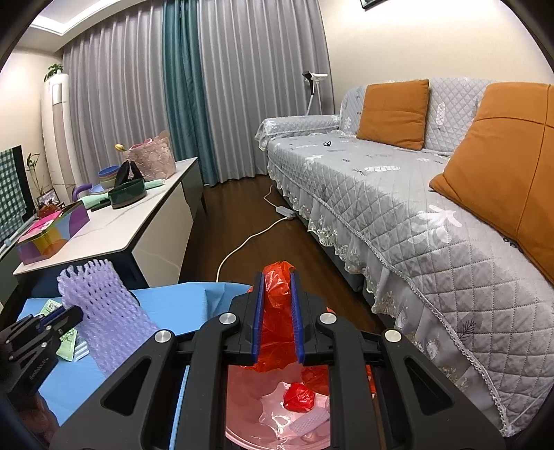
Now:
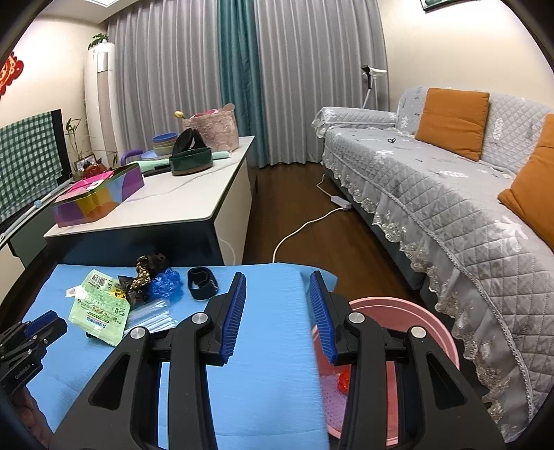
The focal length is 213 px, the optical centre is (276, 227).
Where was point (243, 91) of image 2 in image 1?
[189, 113]
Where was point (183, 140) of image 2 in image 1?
[122, 172]
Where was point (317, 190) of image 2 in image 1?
[264, 202]
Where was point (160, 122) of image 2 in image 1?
[114, 151]
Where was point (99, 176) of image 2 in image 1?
[51, 216]
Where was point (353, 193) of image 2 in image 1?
[292, 202]
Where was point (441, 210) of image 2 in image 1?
[363, 209]
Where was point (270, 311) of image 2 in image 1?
[175, 325]
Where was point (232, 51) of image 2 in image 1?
[176, 73]
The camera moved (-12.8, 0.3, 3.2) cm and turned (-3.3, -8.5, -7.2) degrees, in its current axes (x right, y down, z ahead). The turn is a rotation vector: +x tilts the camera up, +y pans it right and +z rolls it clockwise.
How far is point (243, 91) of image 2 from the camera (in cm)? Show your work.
Same point in image 1: (189, 113)
Lens distortion: too large to triangulate
Estimated depth ≈ 175.8 cm
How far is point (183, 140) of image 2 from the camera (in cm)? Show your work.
Same point in image 1: (122, 172)
Lens distortion: too large to triangulate
Estimated depth ≈ 69.2 cm
